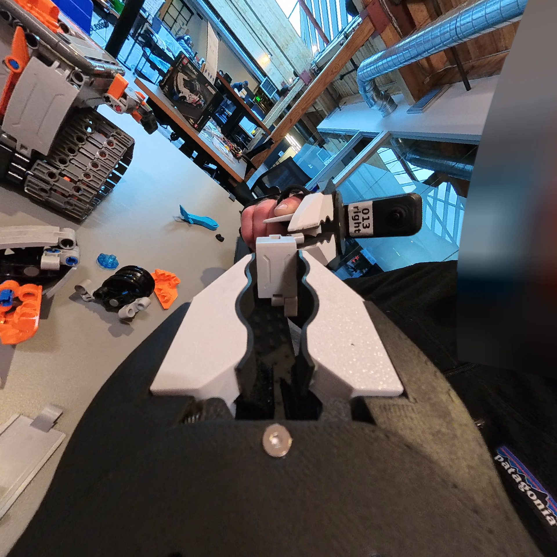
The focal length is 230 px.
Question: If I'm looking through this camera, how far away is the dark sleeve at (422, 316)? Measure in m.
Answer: 0.297 m.

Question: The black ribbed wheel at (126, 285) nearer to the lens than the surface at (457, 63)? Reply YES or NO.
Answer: YES.

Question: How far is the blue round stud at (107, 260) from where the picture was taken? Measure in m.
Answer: 0.199 m.

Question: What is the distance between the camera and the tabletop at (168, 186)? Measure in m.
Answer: 0.400 m.

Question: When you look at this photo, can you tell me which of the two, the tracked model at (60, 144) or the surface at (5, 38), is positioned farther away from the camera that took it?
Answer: The tracked model at (60, 144).

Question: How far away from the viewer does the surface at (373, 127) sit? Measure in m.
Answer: 4.126 m.

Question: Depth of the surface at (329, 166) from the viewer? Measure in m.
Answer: 4.622 m.

